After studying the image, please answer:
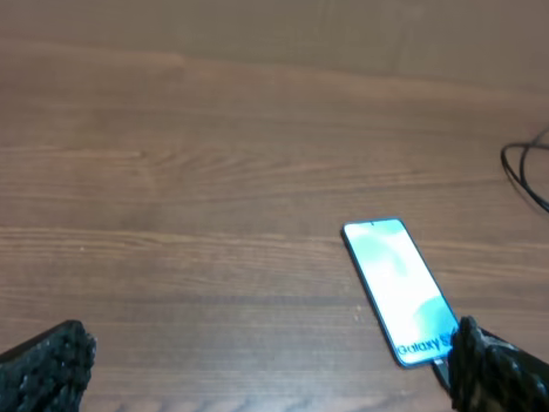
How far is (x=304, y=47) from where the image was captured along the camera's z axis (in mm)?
652

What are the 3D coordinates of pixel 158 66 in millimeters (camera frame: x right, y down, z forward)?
(-184, -223, 606)

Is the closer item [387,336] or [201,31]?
[387,336]

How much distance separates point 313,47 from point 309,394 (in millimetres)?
548

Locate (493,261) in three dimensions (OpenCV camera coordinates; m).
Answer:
(0.252, 0.063, 0.435)

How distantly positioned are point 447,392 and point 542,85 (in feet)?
2.223

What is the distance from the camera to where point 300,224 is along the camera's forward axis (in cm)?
43.0

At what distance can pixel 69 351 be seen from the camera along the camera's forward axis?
8.6 centimetres

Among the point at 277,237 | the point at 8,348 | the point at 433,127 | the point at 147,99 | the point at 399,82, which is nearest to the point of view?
the point at 8,348

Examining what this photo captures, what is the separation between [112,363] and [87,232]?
0.456 ft

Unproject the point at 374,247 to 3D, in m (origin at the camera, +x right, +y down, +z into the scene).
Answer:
(0.109, 0.044, 0.413)

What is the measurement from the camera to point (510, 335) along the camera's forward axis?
0.375 m

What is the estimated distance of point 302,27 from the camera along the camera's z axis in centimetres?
62.7

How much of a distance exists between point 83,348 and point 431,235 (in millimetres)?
423

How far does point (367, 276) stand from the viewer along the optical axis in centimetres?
38.9

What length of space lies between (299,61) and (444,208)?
0.360 m

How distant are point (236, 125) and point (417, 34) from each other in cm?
36.5

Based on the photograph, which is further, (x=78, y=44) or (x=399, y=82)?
(x=399, y=82)

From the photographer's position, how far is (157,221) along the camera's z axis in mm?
405

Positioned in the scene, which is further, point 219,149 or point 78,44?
point 78,44

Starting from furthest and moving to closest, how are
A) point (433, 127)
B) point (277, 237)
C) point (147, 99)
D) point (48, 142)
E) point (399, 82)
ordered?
point (399, 82)
point (433, 127)
point (147, 99)
point (48, 142)
point (277, 237)

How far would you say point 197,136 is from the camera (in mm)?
504

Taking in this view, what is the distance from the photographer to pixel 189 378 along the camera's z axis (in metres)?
0.307
